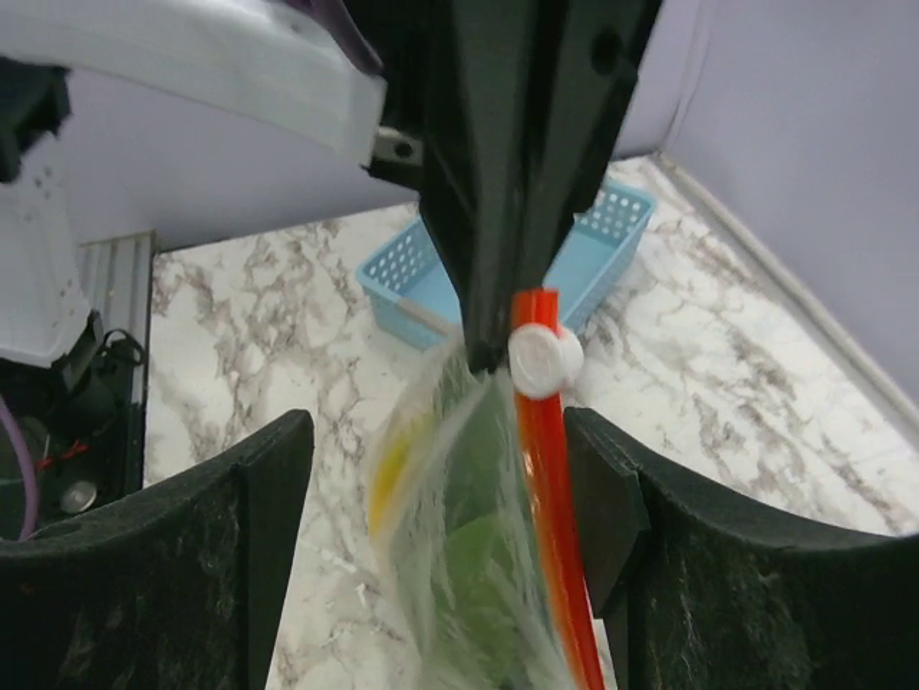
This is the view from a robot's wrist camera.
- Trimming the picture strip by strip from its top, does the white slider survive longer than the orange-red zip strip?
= no
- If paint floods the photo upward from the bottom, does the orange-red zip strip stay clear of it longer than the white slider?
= no
